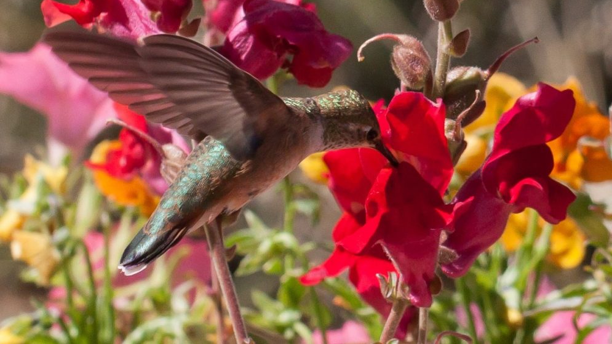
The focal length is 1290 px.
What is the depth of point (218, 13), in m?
0.34
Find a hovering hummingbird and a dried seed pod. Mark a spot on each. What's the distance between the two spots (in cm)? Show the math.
Hovering hummingbird: pixel (211, 121), depth ≈ 29.6 cm
Dried seed pod: pixel (406, 60), depth ≈ 28.3 cm
Offset across the image ≈ 4.6 cm
Depth offset = 29.6 − 28.3 = 1.3 cm
Total distance = √(offset across the image² + depth offset²) = √(4.6² + 1.3²) = 4.8 cm
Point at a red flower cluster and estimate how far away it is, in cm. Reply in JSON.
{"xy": [422, 189], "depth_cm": 28.5}
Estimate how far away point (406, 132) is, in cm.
28.6
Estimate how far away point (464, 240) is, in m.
0.30
